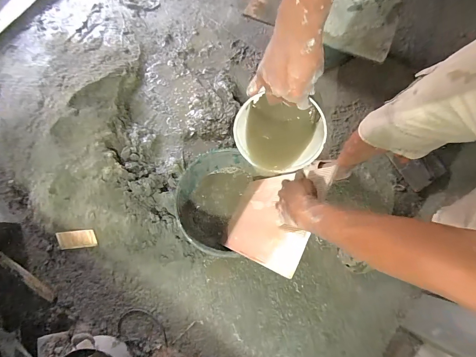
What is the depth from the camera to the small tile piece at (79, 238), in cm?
106.8
